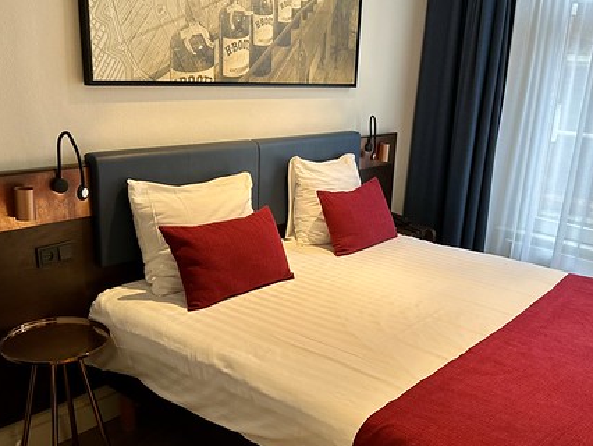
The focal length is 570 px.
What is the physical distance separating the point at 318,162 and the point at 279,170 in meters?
0.28

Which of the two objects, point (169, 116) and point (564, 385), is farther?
point (169, 116)

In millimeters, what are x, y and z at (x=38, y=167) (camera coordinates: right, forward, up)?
(-925, 2174, 194)

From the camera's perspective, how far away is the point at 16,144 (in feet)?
7.00

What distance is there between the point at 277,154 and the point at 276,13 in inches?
26.9

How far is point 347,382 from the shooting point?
1.71m

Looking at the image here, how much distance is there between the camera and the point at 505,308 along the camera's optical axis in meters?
2.33

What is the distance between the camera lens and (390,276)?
266 cm

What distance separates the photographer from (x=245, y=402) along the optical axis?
1.81 m

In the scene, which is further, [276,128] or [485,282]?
[276,128]

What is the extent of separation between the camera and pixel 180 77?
8.46 ft

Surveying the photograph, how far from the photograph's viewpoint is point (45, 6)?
2138 millimetres

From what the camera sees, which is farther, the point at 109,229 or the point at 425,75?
the point at 425,75

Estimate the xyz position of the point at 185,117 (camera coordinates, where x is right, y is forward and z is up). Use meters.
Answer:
(-0.49, 2.67, 0.47)

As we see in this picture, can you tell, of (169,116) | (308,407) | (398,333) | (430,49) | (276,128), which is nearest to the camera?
(308,407)

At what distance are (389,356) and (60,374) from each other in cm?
133

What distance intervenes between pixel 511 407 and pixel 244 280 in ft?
3.88

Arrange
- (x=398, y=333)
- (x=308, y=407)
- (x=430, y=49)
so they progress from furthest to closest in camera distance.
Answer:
(x=430, y=49), (x=398, y=333), (x=308, y=407)

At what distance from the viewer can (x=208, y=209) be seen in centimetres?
249

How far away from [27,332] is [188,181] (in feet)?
2.90

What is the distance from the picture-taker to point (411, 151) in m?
4.11

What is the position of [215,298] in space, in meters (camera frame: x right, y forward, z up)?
(-0.31, 2.26, -0.30)

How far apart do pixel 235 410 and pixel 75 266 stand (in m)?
0.91
